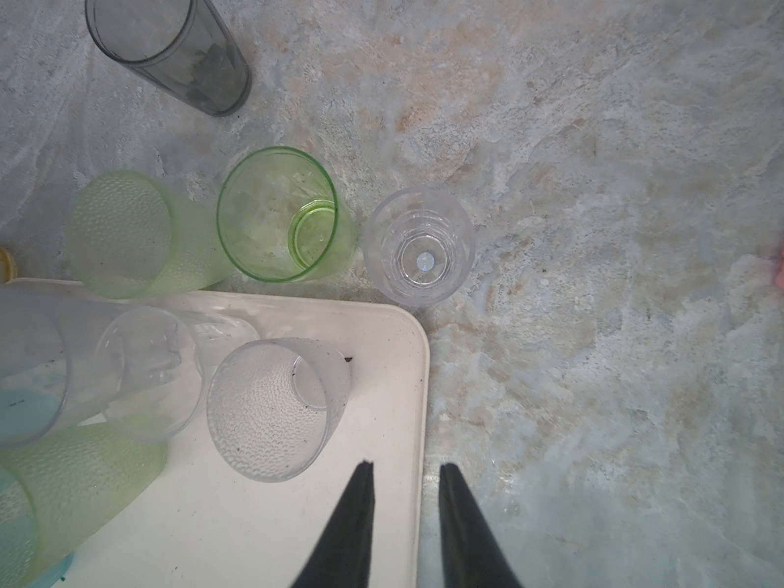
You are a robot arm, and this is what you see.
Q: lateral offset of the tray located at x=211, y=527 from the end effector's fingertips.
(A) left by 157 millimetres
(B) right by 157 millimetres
A
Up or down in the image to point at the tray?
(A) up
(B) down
B
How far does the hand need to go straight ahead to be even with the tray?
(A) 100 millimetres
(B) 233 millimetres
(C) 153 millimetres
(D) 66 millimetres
A
